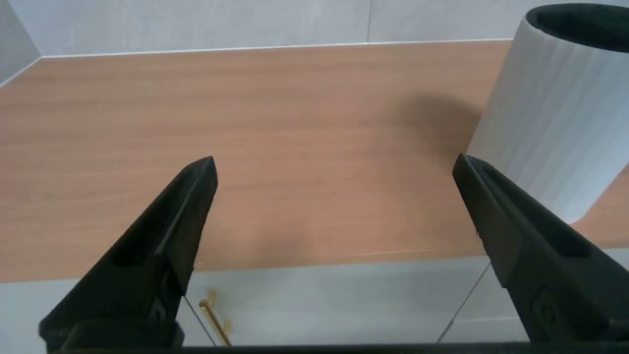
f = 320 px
Report the depth value at the surface at (221, 116).
[a] 243 mm [b] 508 mm

b

Report the depth value at the surface at (451, 252).
[a] 164 mm [b] 39 mm [c] 335 mm [d] 80 mm

c

Report the depth value at the surface at (376, 220).
[a] 364 mm [b] 177 mm

a

Report the depth value at the surface at (495, 135).
[a] 362 mm [b] 542 mm

a

Report the depth value at the surface at (120, 110).
[a] 782 mm [b] 1759 mm [c] 522 mm [d] 1173 mm

c

Report the depth value at the surface at (380, 227).
[a] 357 mm [b] 529 mm

a

